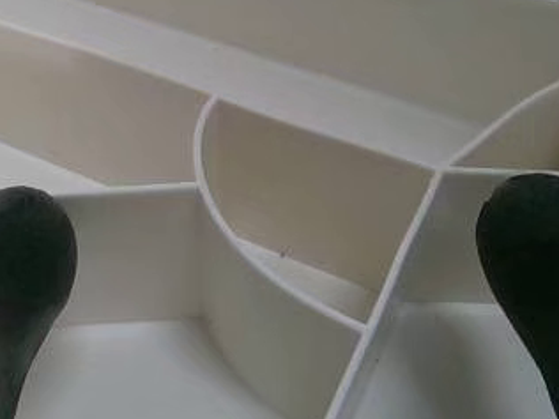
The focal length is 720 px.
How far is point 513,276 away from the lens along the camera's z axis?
0.305 ft

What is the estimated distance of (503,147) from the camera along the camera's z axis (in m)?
0.131

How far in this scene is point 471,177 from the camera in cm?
10.5

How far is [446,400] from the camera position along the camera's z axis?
0.115m

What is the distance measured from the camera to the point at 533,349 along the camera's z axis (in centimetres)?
9.7

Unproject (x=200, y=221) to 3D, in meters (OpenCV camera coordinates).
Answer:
(-0.013, 0.002, 0.114)

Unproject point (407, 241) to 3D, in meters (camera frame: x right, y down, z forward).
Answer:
(0.018, 0.004, 0.107)

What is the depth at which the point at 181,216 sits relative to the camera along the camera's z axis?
0.372ft

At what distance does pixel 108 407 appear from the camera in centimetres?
12.2

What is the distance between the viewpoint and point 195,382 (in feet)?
0.414

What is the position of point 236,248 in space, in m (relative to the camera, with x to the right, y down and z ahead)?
(-0.007, 0.006, 0.111)

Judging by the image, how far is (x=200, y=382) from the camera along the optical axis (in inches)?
4.97
